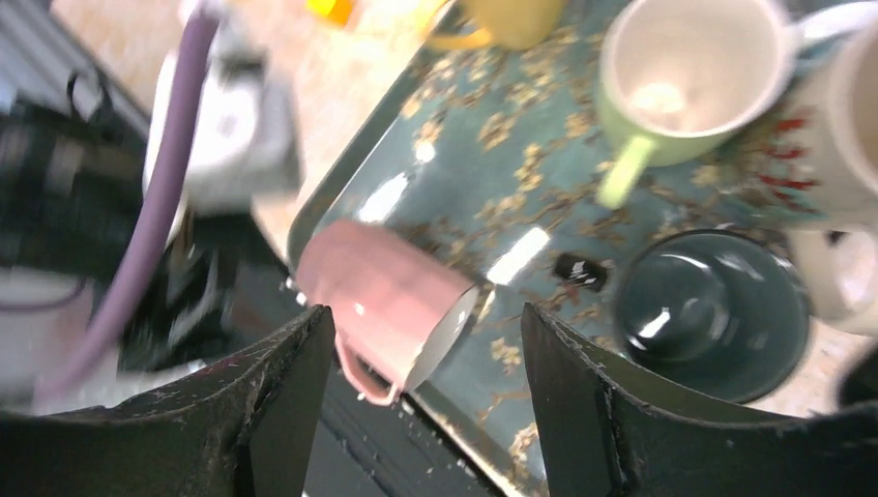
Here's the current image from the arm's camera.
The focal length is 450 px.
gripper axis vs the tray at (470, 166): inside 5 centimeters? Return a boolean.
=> False
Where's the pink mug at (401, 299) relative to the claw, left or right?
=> Left.
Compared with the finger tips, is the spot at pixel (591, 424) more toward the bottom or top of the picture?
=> Bottom.
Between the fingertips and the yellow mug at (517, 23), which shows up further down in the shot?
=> The fingertips.
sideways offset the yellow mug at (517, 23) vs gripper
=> Right 5.6 centimeters.
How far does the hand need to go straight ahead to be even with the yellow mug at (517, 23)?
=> 22.4 centimeters.
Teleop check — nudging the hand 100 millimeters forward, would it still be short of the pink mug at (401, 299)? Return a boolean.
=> False
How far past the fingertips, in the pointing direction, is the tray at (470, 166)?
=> 19.3 centimeters.
